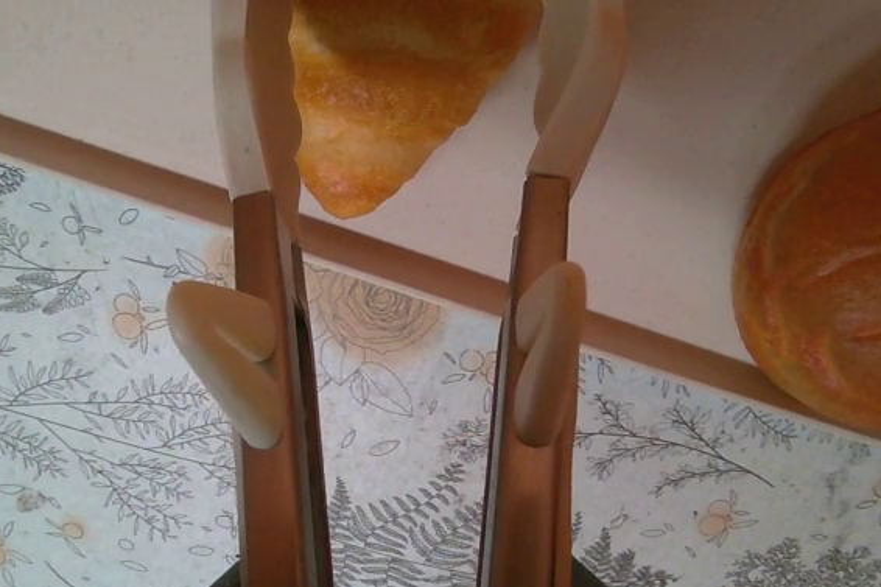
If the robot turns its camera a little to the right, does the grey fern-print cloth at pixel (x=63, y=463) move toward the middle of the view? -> no
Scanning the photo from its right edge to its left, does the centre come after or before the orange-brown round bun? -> after
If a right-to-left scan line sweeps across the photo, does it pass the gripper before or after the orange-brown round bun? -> after
